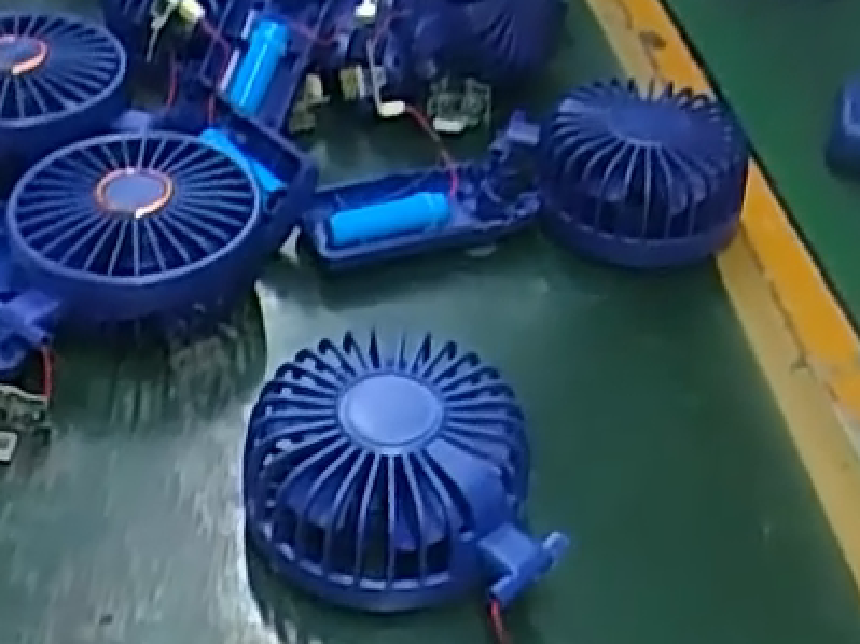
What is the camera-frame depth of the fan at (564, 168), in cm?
49.3
